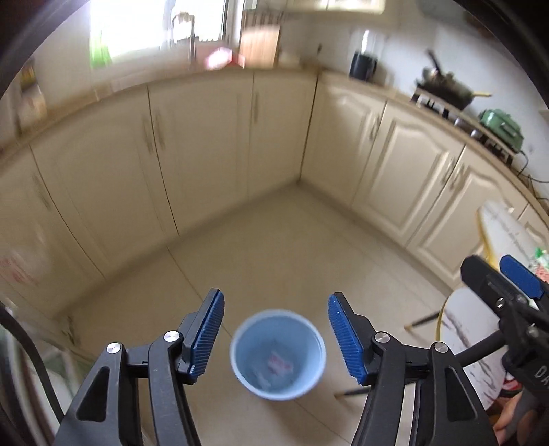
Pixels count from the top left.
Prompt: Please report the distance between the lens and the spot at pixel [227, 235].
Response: approximately 42.9 inches

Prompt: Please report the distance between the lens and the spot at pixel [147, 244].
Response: approximately 34.1 inches

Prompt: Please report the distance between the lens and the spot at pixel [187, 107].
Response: approximately 24.2 inches

